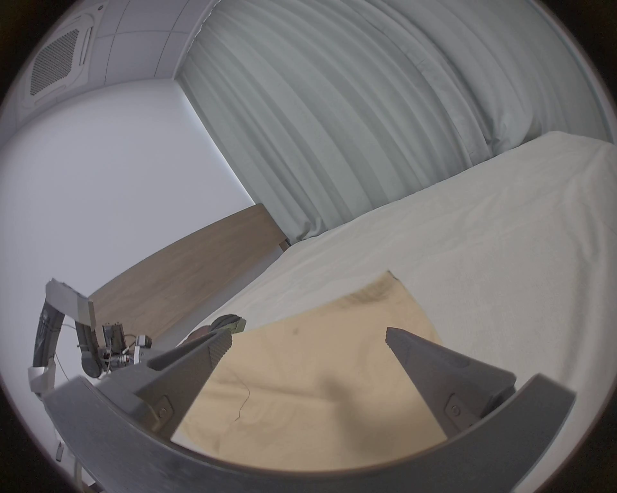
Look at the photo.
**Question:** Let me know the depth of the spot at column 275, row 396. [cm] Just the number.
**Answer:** 15.7

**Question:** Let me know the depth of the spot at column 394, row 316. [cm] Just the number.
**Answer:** 20.5

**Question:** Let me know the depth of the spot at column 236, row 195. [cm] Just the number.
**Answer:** 133.4

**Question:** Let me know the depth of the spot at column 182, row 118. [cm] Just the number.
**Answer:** 110.1

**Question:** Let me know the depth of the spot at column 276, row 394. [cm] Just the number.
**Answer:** 15.9

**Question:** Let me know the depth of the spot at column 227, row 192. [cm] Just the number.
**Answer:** 128.0

